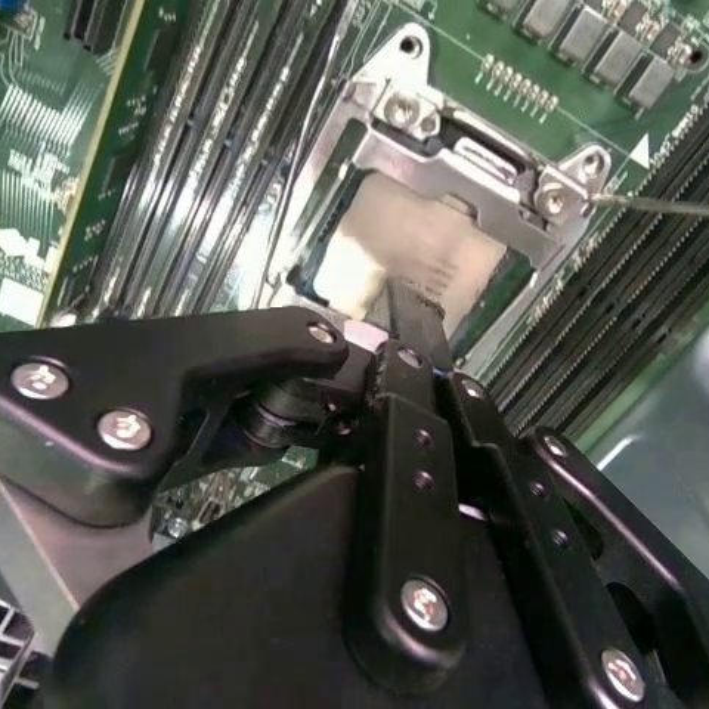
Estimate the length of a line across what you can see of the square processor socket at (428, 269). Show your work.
Real span: about 4.5 cm
Endpoints: (334, 233), (482, 291)
Span in the image = sqrt((482 - 334)^2 + (291 - 233)^2) = 159 px
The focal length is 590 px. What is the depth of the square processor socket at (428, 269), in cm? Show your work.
Distance from the camera = focal length * real span / span in the image = 590 * 4.5 / 159 = 16.7 cm
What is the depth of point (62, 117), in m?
0.15
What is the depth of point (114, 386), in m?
0.08
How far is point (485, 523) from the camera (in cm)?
9.6
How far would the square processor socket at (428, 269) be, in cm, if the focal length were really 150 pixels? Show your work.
Distance from the camera = focal length * real span / span in the image = 150 * 4.5 / 159 = 4.2 cm
